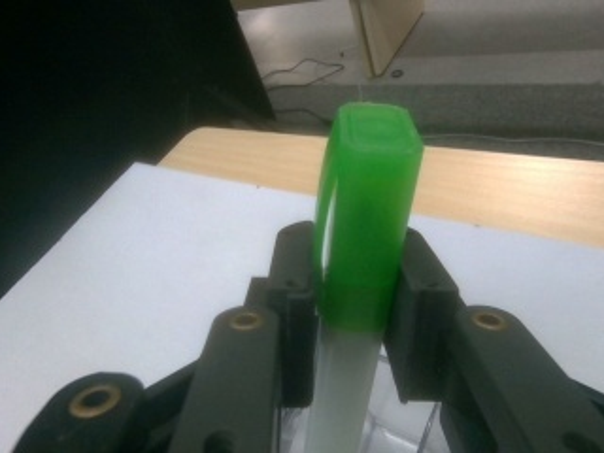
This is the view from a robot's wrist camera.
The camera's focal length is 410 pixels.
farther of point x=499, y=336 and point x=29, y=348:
Point x=29, y=348
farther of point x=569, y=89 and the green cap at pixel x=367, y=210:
Point x=569, y=89
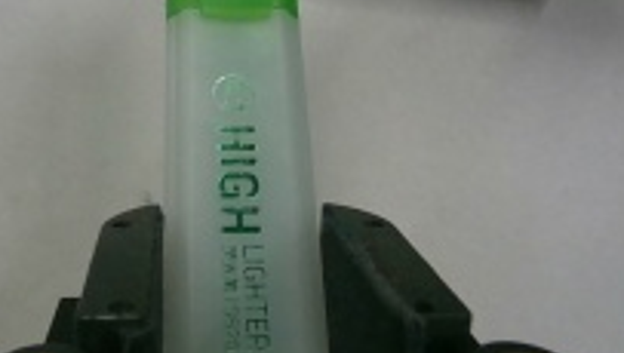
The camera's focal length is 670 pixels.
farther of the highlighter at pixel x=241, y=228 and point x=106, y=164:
Point x=106, y=164
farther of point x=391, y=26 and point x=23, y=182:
Point x=391, y=26
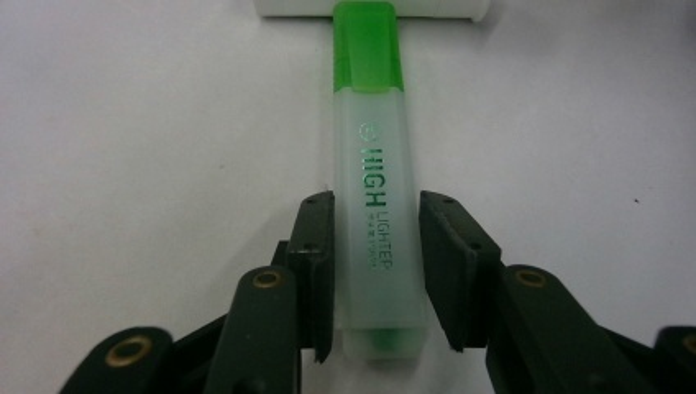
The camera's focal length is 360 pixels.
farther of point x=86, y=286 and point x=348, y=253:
Point x=86, y=286
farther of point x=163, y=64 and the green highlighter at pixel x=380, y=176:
Point x=163, y=64
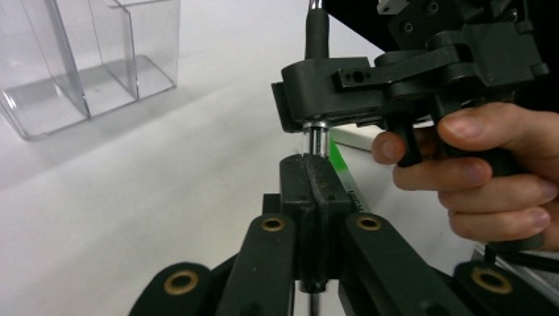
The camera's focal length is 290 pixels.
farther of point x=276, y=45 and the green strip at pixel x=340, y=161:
Point x=276, y=45
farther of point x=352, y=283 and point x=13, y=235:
Point x=13, y=235
